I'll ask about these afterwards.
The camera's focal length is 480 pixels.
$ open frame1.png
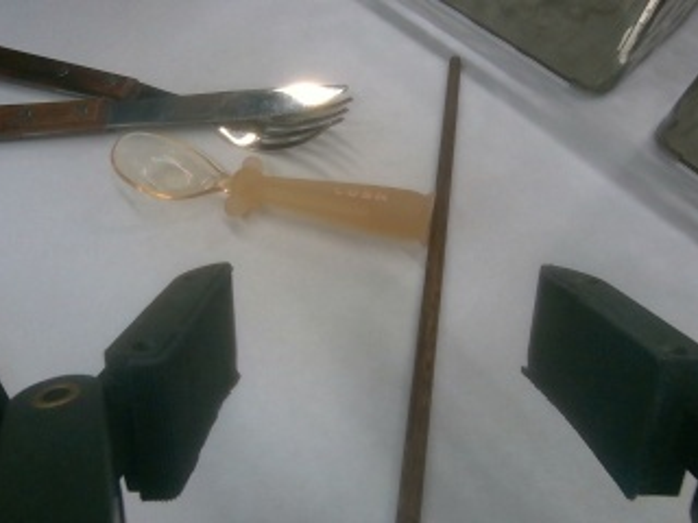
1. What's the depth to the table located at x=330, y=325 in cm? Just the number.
17.0
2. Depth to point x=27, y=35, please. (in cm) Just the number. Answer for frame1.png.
24.2
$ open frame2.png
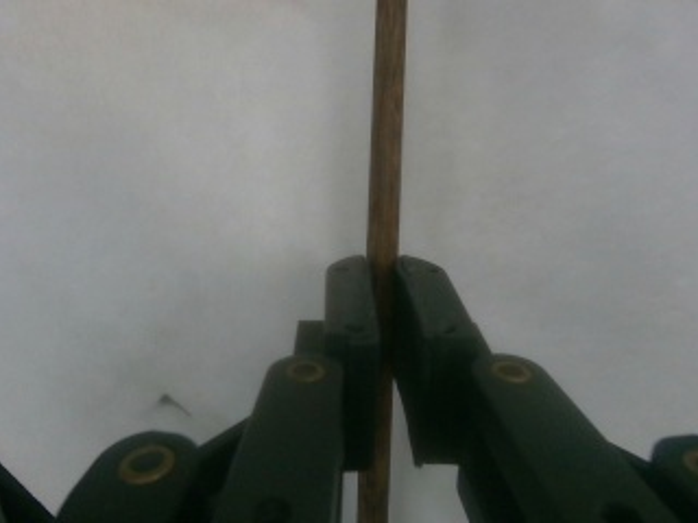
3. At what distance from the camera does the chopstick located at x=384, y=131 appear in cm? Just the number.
8.4
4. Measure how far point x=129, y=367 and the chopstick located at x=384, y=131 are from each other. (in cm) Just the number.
9.4
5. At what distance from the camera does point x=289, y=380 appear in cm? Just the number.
6.5
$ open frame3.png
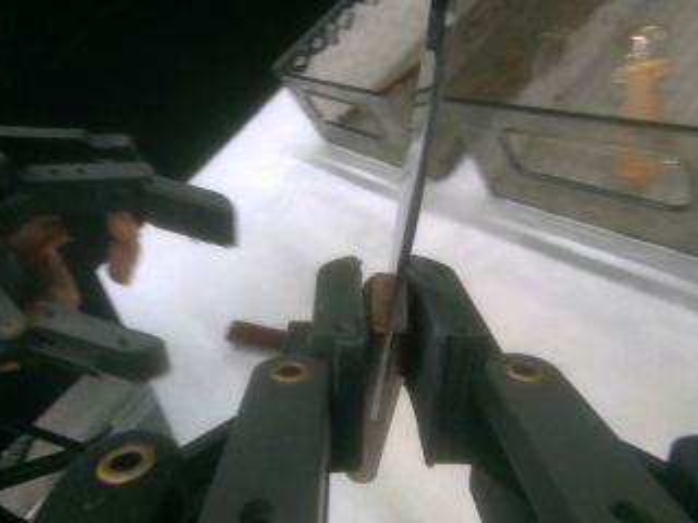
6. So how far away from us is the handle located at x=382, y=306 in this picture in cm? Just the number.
8.9
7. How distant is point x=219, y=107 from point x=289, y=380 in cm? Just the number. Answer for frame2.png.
8.6
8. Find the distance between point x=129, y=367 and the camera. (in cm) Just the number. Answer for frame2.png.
12.7
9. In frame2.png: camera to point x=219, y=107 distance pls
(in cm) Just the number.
12.4
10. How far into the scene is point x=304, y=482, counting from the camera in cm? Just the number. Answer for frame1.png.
15.1
